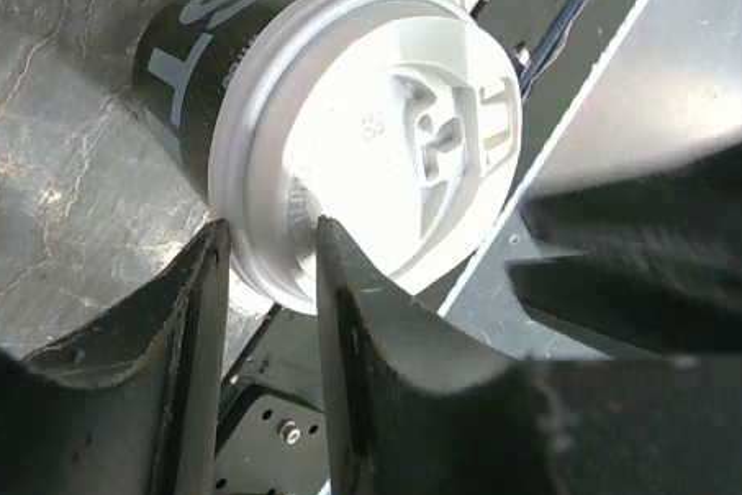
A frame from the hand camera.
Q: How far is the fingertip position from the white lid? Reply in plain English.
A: Looks like 0.04 m.
